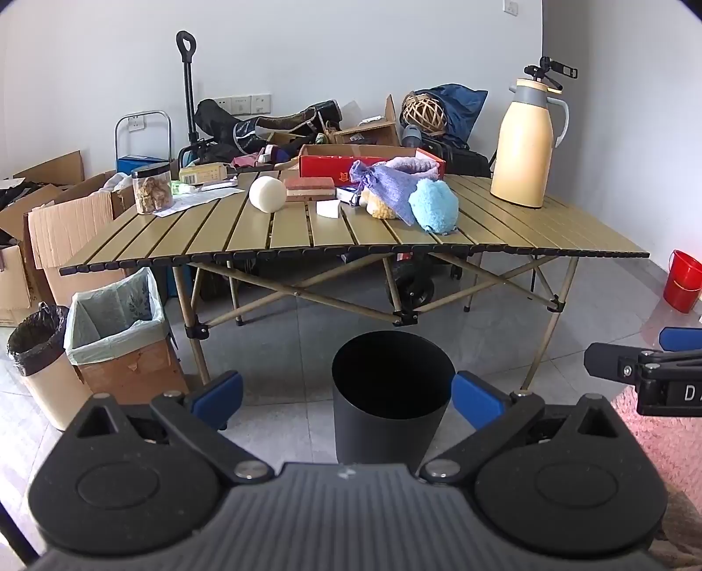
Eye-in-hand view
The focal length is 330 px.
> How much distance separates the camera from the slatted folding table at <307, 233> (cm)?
47.8 cm
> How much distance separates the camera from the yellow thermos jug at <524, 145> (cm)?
62.5 cm
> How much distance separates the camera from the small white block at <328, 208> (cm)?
53.4 cm
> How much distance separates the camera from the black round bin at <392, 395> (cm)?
72.4 cm
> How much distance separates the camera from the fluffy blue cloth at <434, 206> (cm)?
46.5 cm
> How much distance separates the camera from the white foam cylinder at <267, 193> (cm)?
53.0 cm
